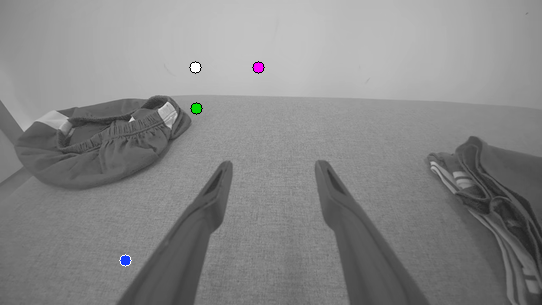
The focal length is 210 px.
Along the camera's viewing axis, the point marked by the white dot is 59.7cm out.
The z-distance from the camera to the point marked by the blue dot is 16.8cm.
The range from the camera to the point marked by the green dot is 39.5cm.
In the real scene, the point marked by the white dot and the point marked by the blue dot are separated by 57.0cm, point to point.
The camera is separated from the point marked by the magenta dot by 59.6cm.
